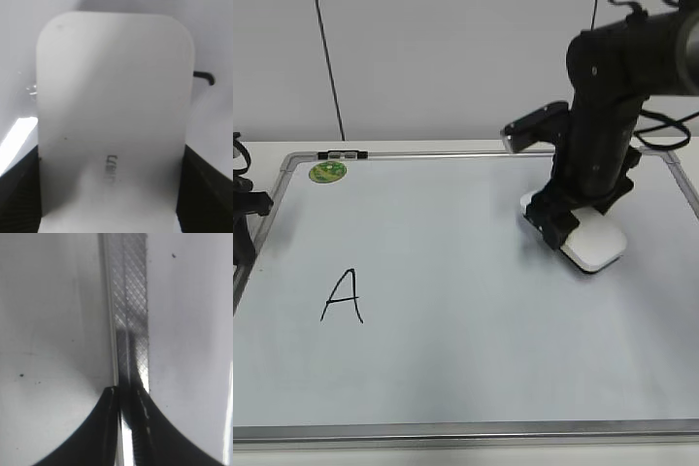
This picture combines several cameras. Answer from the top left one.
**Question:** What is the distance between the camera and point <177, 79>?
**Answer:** That's 96 mm.

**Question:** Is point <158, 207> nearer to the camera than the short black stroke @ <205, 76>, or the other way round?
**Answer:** Point <158, 207>, I think.

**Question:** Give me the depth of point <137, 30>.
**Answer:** About 91 mm.

